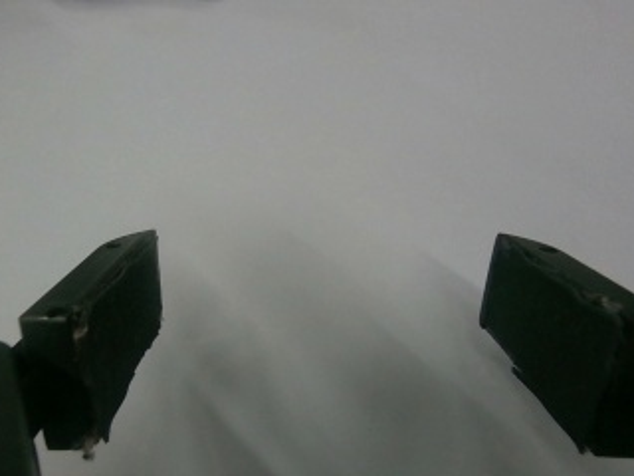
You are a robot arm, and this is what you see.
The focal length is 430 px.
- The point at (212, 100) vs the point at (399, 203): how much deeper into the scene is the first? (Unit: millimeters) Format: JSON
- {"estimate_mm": 27}
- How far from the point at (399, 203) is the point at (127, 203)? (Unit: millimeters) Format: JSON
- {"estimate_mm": 95}
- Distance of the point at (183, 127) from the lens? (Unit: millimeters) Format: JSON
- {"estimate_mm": 169}
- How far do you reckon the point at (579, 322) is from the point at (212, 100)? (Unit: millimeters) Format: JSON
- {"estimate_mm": 156}
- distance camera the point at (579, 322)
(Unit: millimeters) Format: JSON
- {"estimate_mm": 74}
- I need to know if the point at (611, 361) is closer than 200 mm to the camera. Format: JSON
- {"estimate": true}
